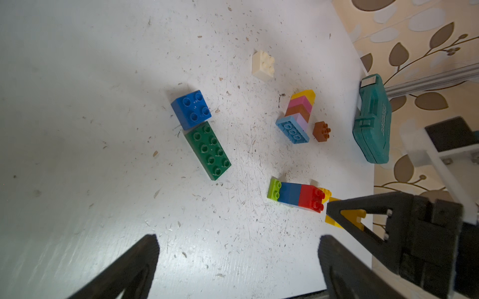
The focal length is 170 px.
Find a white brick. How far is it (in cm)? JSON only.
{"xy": [263, 65], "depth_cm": 25.6}
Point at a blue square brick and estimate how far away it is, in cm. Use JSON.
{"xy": [191, 108], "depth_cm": 18.3}
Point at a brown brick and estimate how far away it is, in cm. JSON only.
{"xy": [321, 132], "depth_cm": 36.7}
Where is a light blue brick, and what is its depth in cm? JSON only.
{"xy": [293, 130], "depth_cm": 29.4}
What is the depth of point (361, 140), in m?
0.52
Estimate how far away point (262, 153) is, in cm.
27.3
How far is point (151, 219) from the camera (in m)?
0.17
